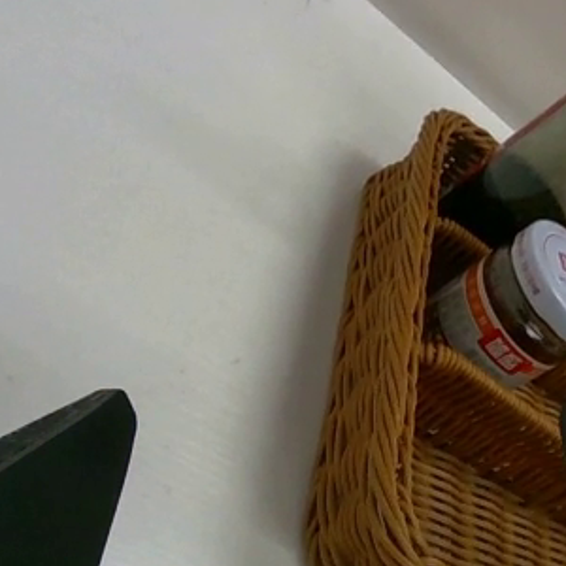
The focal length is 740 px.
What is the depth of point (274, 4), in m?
0.480
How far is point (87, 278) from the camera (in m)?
0.292
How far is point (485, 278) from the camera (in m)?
0.332
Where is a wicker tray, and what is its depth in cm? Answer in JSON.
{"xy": [480, 455], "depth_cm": 35.9}
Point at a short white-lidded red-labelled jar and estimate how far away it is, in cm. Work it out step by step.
Location: (534, 304)
Opposite edges: (488, 256), (560, 360)
Apparent size = sqrt((560 - 488)^2 + (360 - 256)^2) = 126 px
Actual size ≈ 5.6 cm
Distance from the camera = focal length * actual size / apparent size = 740 * 5.6 / 126 = 32.9 cm
